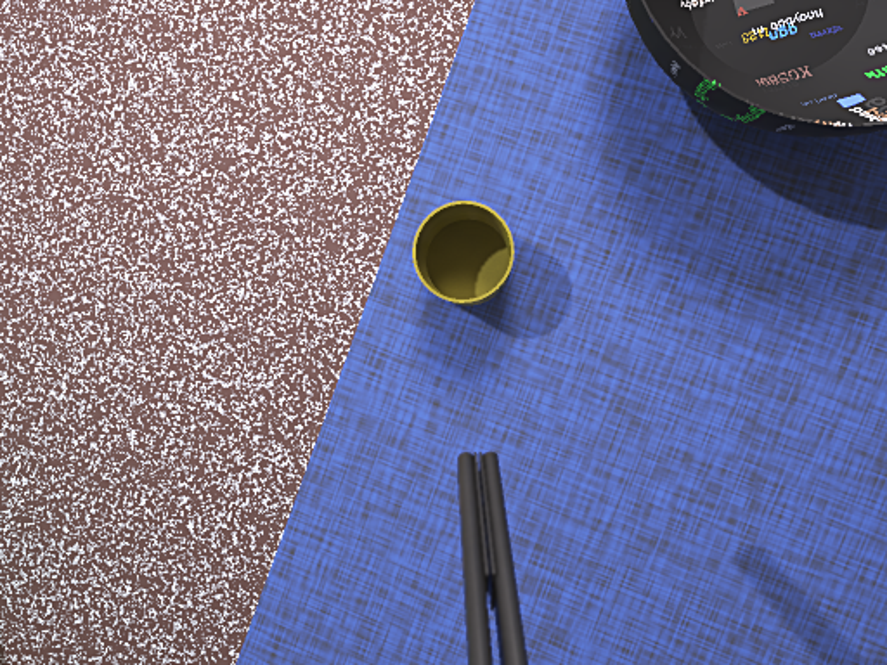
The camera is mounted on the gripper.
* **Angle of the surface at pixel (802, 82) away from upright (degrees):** 59
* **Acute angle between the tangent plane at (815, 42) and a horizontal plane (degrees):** 0
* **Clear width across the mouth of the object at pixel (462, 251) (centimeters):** 5.1
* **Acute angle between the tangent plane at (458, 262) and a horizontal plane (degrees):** 0
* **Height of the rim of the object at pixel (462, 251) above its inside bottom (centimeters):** 4.0
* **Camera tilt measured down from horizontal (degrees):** 84
